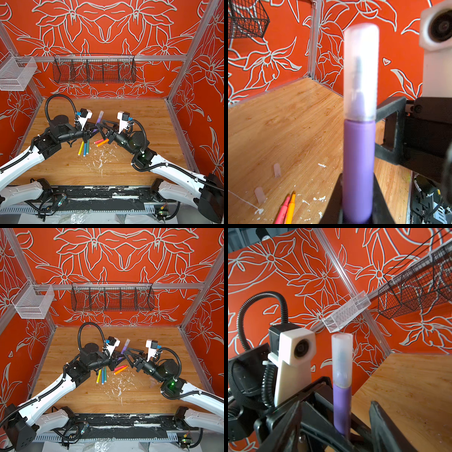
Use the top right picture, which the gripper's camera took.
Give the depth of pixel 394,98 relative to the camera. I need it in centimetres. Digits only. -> 12.1
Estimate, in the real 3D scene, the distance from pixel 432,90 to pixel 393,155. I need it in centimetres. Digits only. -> 7.1
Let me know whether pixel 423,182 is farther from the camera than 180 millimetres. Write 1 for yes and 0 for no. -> 1
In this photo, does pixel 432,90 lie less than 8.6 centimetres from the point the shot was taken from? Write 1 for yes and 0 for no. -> 0
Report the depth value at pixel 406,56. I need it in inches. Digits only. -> 21.5
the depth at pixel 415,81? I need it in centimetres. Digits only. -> 56.9
